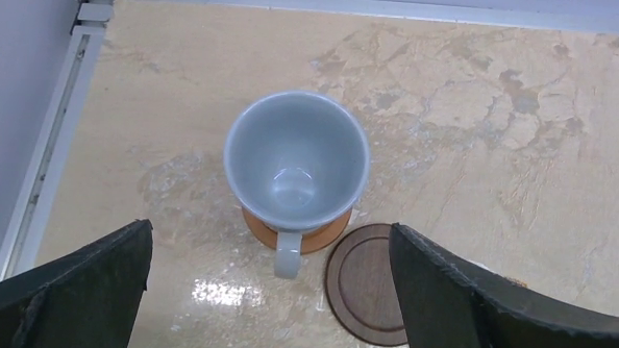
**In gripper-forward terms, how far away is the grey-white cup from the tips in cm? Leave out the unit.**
10.8

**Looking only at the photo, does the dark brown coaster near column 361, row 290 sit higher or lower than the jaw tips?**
Lower.

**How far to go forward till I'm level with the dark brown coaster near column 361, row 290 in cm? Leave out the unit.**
5.2

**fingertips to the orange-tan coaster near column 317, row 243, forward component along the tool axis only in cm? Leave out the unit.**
8.5

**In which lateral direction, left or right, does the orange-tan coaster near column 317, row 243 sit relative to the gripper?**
right

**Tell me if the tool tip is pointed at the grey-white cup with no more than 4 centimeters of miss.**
Nope.

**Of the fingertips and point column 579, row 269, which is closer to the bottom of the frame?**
Point column 579, row 269.

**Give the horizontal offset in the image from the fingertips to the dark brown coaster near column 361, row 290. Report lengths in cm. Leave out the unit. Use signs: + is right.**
+6.0

